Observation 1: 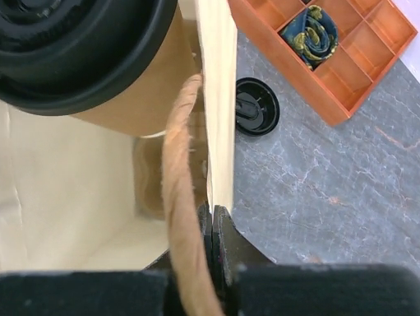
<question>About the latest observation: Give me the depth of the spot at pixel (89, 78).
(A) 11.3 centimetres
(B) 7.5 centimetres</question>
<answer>(A) 11.3 centimetres</answer>
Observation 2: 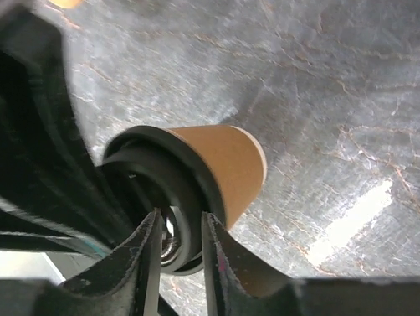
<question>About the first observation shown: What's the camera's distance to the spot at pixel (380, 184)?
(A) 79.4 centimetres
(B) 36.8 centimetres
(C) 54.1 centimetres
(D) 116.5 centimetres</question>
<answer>(C) 54.1 centimetres</answer>
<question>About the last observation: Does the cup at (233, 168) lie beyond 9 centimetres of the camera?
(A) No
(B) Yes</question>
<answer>(B) Yes</answer>
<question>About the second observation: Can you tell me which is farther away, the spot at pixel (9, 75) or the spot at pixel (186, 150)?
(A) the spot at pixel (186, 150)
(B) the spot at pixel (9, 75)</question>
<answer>(A) the spot at pixel (186, 150)</answer>
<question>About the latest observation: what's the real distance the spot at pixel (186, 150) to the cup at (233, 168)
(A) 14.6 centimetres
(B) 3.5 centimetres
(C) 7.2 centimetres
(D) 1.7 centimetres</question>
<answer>(B) 3.5 centimetres</answer>
